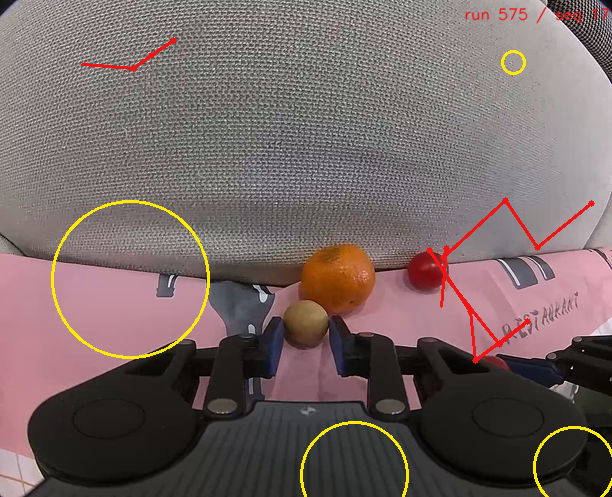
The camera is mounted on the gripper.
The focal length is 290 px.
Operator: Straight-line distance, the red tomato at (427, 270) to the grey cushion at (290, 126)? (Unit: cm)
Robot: 14.0 cm
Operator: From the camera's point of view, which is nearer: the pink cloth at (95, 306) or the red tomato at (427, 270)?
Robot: the pink cloth
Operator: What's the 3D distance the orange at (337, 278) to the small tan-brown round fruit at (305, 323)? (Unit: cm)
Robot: 3.7 cm
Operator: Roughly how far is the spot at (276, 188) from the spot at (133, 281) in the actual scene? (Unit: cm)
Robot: 10.7 cm
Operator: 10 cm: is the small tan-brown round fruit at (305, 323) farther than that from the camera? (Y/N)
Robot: Y
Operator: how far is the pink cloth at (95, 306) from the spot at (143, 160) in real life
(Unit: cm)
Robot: 9.2 cm
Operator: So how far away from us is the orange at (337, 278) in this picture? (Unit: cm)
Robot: 16.7 cm
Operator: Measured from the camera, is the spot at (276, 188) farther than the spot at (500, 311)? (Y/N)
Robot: N
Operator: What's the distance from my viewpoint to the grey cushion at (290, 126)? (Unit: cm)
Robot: 14.2 cm
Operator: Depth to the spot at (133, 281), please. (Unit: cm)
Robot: 15.5 cm
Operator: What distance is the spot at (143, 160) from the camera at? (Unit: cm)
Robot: 13.6 cm
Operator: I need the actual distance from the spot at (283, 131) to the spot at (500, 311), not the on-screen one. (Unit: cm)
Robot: 21.4 cm
